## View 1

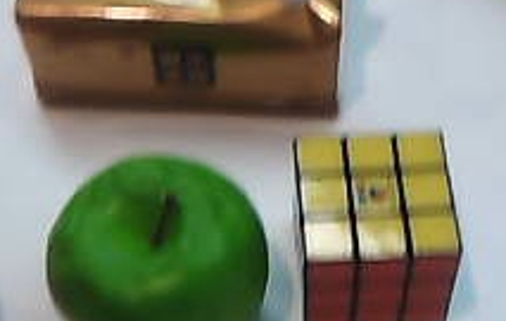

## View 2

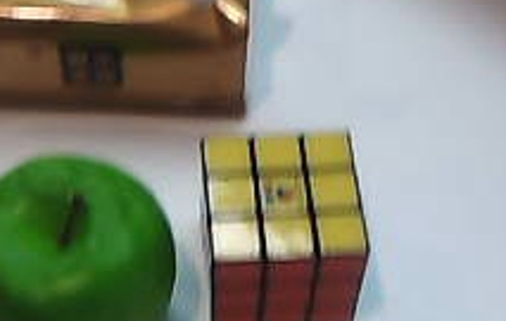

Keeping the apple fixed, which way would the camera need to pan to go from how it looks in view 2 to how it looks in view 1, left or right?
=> left
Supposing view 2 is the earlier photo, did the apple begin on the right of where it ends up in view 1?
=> no
